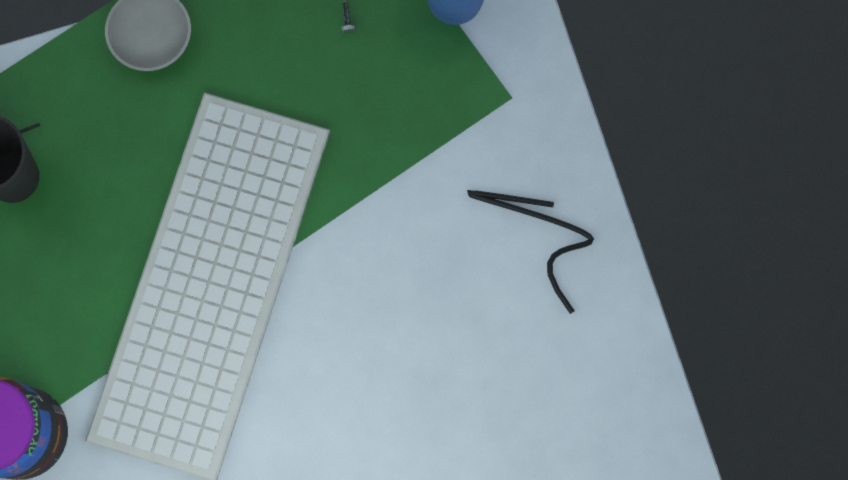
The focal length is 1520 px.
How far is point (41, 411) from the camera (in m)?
1.35
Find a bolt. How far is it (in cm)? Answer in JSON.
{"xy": [348, 25], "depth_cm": 151.3}
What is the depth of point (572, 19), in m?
2.42
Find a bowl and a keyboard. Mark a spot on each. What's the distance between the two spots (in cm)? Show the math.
Bowl: pixel (147, 32), depth ≈ 152.1 cm
Keyboard: pixel (208, 288), depth ≈ 146.1 cm
Difference across the image ≈ 26.3 cm
Depth difference = 152.1 − 146.1 = 6.0 cm
Total distance = √(difference across the image² + depth difference²) = √(26.3² + 6.0²) = 27.0 cm
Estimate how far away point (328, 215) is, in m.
1.49
